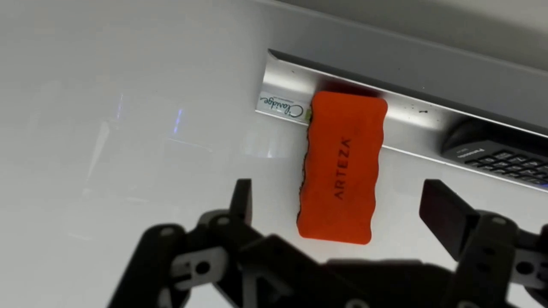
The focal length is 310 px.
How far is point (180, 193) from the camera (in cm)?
28.7
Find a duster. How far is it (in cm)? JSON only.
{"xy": [343, 167], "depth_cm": 23.5}
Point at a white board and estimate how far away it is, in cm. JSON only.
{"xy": [141, 222], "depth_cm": 29.3}
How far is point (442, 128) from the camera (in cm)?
25.7
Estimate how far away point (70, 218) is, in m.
0.30
